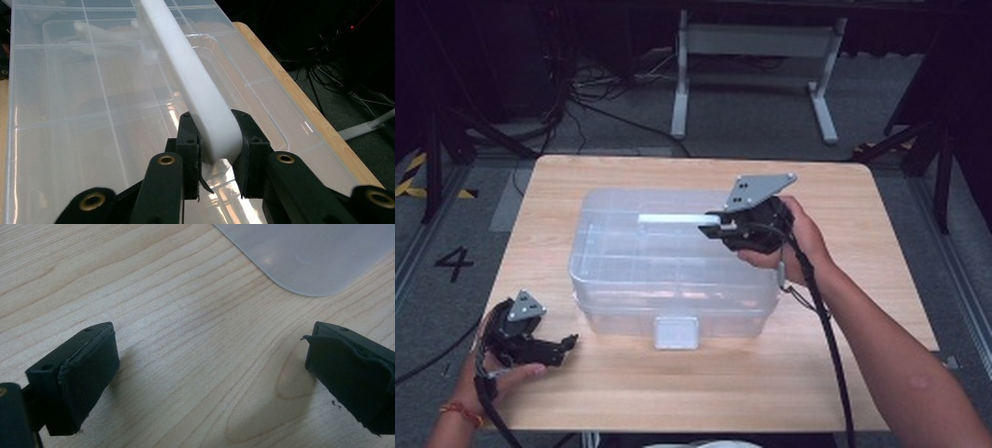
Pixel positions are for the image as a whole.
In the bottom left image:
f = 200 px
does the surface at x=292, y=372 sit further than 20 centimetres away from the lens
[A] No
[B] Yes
A
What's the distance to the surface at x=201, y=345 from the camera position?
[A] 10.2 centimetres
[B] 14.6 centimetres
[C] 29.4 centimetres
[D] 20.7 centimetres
A
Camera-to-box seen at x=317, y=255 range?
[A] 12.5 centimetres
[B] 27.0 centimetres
A
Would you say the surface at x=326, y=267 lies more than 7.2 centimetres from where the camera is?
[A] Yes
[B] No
A
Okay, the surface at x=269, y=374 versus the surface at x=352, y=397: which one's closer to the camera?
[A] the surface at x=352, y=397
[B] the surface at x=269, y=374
A
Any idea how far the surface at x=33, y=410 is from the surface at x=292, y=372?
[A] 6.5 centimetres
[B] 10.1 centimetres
B
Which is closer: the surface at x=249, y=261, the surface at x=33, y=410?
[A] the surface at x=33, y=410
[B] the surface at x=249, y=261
A
